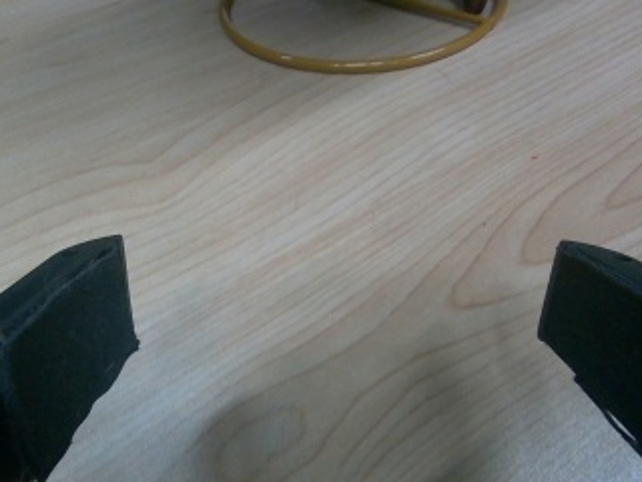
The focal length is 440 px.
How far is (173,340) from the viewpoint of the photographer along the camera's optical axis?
0.122 meters

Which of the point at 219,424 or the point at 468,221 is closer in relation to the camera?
the point at 219,424

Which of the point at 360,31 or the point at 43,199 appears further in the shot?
the point at 360,31

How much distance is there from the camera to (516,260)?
0.441 ft

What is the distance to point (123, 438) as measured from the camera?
105mm

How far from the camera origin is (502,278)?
5.14 inches

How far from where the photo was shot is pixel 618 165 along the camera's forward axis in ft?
0.518

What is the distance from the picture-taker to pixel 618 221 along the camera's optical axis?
5.60 inches

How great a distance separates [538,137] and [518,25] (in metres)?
0.087

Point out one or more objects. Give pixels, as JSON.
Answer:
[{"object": "ring", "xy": [362, 47]}]

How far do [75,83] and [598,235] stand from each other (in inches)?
9.29

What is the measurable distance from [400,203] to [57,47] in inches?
8.70

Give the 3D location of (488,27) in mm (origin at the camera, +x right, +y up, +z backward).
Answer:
(81, 104, -215)

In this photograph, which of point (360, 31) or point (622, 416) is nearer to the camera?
point (622, 416)

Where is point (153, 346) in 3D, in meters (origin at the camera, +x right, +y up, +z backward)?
(-0.048, -0.030, -0.121)

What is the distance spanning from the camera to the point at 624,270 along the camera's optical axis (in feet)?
0.253

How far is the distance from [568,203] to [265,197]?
10.1 cm

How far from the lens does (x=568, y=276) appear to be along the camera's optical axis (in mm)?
86
